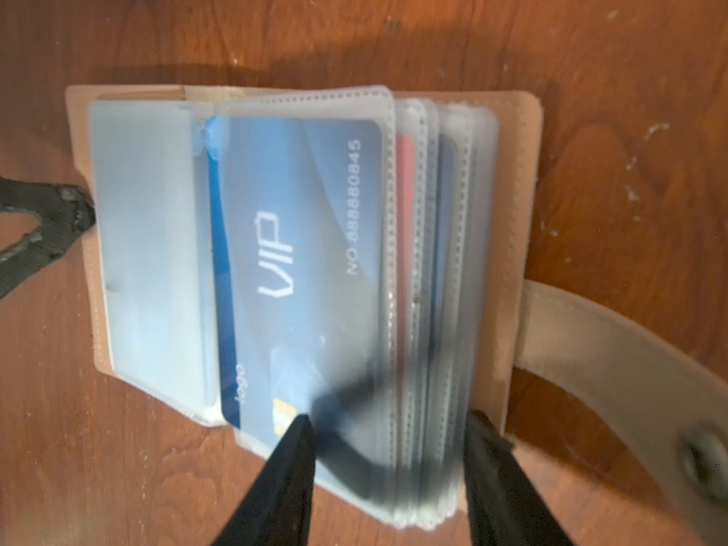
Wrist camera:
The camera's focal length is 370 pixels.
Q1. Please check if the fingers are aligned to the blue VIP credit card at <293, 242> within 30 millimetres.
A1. no

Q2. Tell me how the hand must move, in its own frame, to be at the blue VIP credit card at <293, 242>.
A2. left by 23 millimetres / up by 46 millimetres / forward by 11 millimetres

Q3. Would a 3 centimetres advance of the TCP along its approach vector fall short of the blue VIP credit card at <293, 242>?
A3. no

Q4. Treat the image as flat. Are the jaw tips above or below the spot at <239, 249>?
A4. below

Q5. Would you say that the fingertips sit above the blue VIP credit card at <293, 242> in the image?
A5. no

